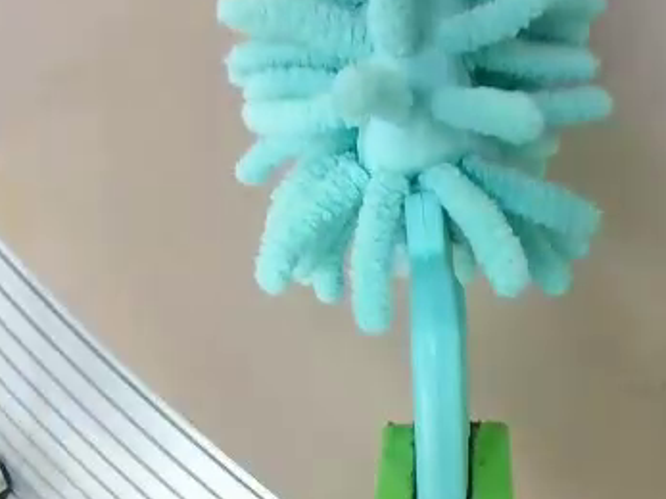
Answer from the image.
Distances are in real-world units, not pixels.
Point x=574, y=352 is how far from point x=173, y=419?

~14.5in

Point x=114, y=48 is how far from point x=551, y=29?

~10.7in

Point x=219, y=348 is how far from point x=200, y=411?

~1.6in

